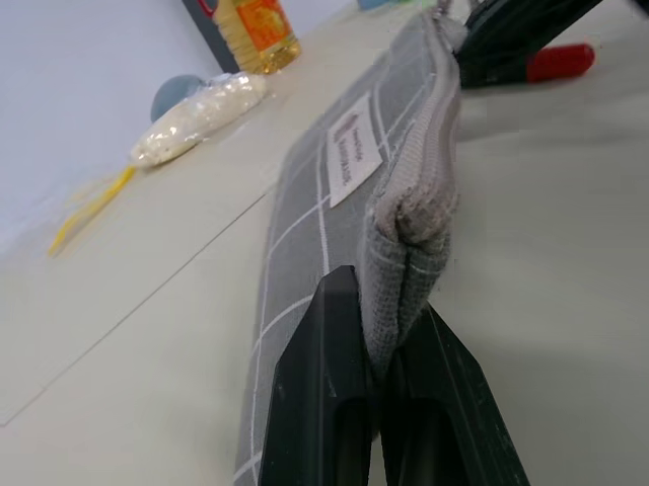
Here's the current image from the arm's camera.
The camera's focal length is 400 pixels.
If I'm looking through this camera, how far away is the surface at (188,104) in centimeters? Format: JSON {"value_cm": 47.2}
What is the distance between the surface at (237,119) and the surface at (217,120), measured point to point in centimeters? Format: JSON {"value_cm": 2.4}
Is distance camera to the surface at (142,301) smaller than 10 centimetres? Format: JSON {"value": false}
